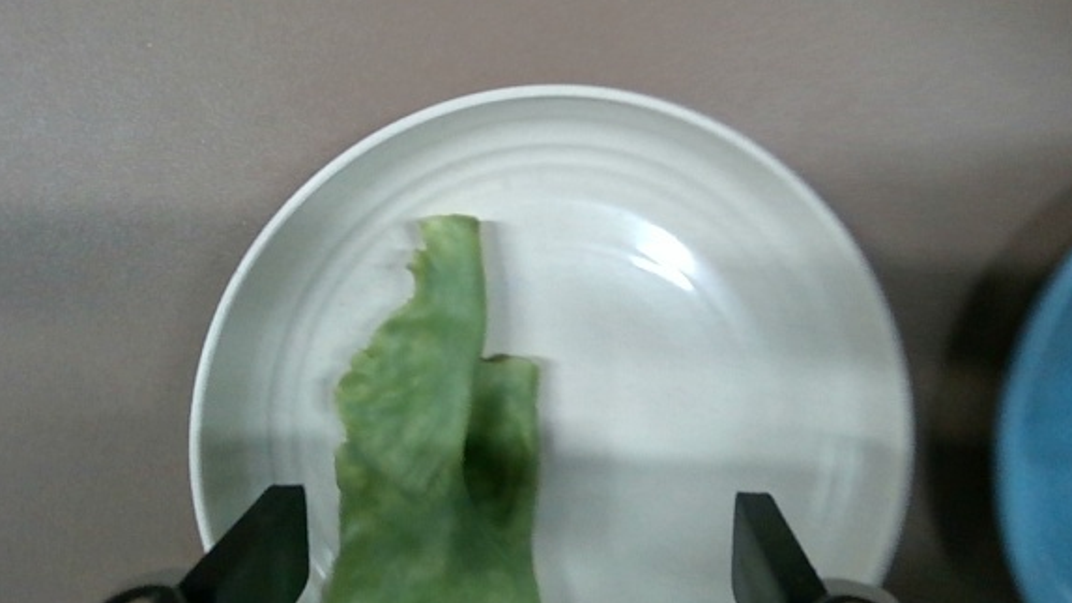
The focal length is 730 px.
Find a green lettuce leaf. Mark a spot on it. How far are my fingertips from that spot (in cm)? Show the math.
Where the fingertips would meet: pixel (521, 525), depth ≈ 16.4 cm
Green lettuce leaf: pixel (431, 594), depth ≈ 20.4 cm
Ahead = object depth − fingertip depth = 20.4 − 16.4 = 4.0 cm
Right of the fingertips ≈ -2.8 cm
Down from the fingertips ≈ 3.5 cm
Distance = √(ahead² + right² + down²) = √(4.0² + (-2.8)² + 3.5²) = 6.0 cm
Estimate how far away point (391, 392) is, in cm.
20.5
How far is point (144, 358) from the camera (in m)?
0.215
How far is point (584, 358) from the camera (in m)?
0.218
